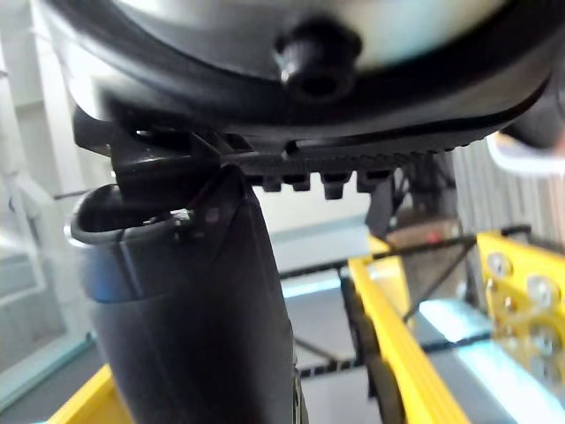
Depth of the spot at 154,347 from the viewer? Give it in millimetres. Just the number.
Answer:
56
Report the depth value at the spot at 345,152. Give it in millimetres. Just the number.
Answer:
74
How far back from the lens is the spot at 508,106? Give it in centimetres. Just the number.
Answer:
6.1
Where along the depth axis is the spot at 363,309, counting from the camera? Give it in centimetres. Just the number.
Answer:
70.0
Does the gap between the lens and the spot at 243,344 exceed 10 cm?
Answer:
No.
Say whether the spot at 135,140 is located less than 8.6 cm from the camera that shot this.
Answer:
Yes.
